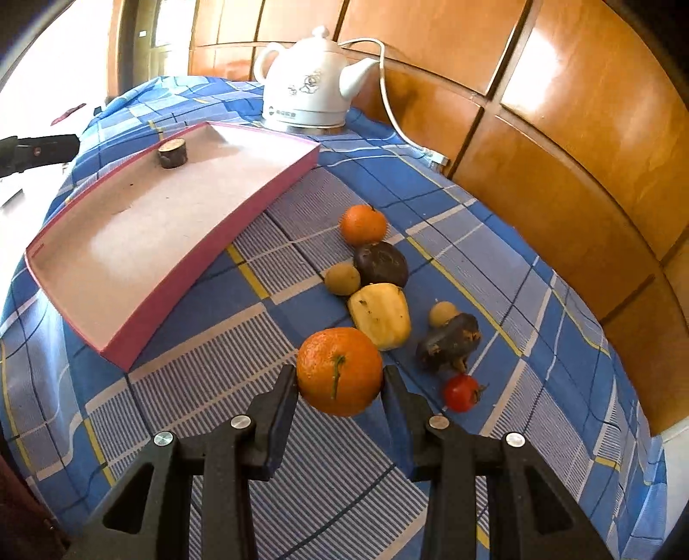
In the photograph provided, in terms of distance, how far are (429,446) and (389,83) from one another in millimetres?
569

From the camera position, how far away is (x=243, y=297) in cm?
17.5

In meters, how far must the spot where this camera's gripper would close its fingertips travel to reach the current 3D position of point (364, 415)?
0.04

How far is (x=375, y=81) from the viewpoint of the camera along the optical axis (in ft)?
1.30

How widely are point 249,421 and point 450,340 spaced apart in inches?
4.83

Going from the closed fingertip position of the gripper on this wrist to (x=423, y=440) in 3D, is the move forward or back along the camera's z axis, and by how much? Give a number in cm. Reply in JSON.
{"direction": "back", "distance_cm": 5.7}

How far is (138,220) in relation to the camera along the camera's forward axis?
0.19m

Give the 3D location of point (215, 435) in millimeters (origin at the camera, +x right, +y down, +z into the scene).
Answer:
(-38, 42, 68)

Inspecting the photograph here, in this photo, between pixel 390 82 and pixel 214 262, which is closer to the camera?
pixel 214 262

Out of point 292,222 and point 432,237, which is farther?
point 432,237

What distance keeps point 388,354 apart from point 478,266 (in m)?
0.17

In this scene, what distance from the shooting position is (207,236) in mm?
156

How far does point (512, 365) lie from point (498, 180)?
1.046 feet

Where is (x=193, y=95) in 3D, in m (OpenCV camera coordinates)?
(-0.407, -0.575, 0.489)

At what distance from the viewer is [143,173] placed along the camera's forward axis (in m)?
0.23

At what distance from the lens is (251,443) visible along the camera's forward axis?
7.0 cm

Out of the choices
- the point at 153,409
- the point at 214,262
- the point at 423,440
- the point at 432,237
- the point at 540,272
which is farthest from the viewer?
the point at 540,272

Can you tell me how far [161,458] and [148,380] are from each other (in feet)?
0.31

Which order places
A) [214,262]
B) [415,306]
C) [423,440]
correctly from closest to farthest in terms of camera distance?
[423,440], [214,262], [415,306]

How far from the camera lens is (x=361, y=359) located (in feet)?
0.36

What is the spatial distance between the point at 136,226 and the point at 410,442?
0.26m

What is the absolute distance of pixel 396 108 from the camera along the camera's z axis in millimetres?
408

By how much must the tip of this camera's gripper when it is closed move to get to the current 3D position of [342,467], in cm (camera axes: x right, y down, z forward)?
(0.1, 5.8, 0.0)

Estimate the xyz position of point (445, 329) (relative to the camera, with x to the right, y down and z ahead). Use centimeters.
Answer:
(6.6, 1.8, 15.5)

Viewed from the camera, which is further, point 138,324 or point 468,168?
point 468,168

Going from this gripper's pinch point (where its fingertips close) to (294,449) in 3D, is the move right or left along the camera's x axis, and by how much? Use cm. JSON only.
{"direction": "left", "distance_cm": 2.6}

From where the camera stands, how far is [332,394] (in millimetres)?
104
